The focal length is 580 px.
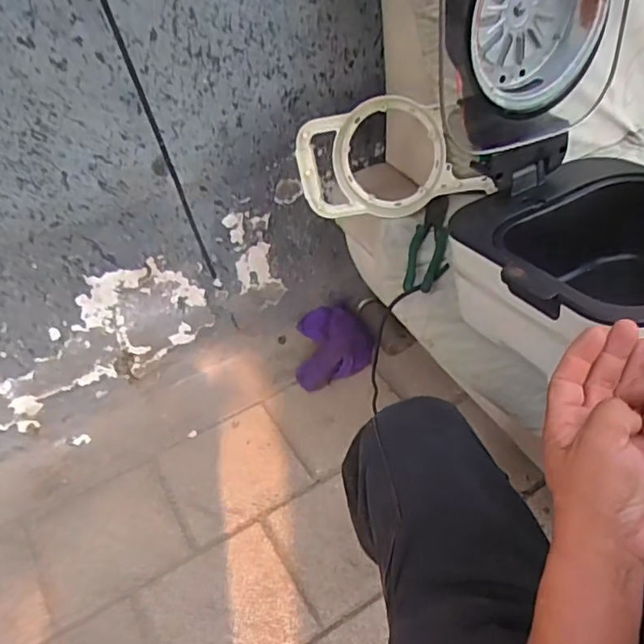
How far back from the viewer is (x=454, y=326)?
31.95 inches

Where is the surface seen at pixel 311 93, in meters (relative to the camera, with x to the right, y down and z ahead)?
(-0.013, -0.386, 1.065)

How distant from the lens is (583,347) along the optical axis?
41.6 cm

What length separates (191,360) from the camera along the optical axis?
1271 mm

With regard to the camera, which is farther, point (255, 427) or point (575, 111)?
point (255, 427)

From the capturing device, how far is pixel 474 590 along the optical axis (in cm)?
45.3

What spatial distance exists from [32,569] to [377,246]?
0.83 metres

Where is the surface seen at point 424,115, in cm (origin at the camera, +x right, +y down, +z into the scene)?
(15.0, -29.1, 86.2)

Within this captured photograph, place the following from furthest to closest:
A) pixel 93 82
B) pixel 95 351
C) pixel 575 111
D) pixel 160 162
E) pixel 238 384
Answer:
pixel 238 384, pixel 95 351, pixel 160 162, pixel 93 82, pixel 575 111

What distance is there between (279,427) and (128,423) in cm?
32.0

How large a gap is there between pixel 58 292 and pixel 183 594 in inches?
22.12

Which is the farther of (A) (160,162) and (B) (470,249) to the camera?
(A) (160,162)

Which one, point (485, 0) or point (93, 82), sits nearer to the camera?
point (485, 0)

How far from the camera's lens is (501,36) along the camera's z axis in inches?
26.55

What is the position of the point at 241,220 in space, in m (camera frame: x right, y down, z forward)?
(-0.147, -0.185, 1.151)

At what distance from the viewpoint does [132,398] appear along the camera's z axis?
125.5cm

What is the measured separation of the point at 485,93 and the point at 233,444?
826 mm

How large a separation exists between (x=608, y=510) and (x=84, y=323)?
100.3 centimetres

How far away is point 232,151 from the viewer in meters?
1.06

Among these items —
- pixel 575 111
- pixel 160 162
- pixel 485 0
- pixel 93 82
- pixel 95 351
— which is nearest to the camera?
pixel 485 0

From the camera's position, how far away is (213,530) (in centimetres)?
107.6

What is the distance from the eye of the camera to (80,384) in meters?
1.19

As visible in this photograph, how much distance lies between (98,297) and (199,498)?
1.364ft
